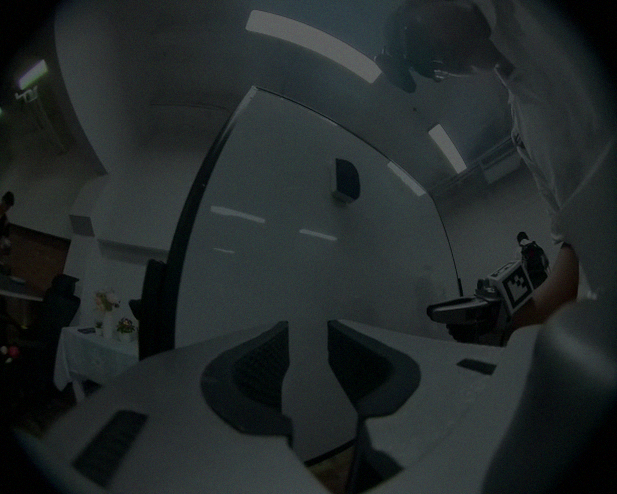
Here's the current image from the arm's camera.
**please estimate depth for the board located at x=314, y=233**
roughly 261 mm

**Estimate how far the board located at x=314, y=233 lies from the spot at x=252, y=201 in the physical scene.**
roughly 115 mm

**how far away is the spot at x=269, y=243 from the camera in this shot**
roughly 215 mm

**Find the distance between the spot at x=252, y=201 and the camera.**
roughly 221 mm

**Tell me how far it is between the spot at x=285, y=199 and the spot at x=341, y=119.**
roughly 2256 mm

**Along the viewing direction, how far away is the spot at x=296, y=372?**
roughly 172 mm

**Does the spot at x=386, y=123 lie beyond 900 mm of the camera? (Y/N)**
Y

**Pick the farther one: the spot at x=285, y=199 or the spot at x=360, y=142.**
the spot at x=360, y=142

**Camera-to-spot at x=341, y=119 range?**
roughly 1701 mm

